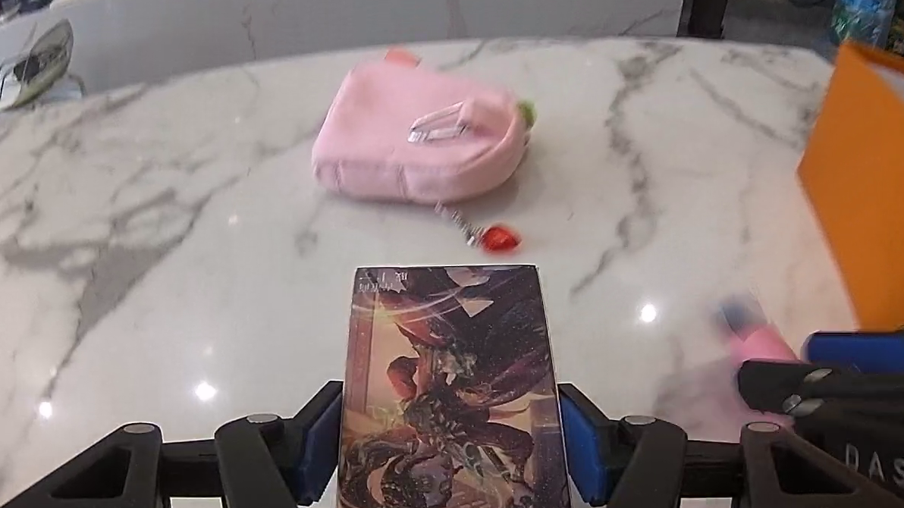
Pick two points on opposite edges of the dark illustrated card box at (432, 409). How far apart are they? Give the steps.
Actual size ~ 5.3 cm
Opposite edges: (342, 411), (557, 407)
Apparent size = sqrt((557 - 342)**2 + (411 - 407)**2) = 215 px
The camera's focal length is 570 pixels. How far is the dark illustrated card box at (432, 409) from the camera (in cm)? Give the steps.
Distance = focal length * actual size / apparent size = 570 * 5.3 / 215 = 14.1 cm
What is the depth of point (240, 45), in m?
1.39
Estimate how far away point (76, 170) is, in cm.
37.8
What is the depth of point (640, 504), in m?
0.07
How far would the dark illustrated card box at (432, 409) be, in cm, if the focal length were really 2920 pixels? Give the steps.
Distance = focal length * actual size / apparent size = 2920 * 5.3 / 215 = 72.0 cm
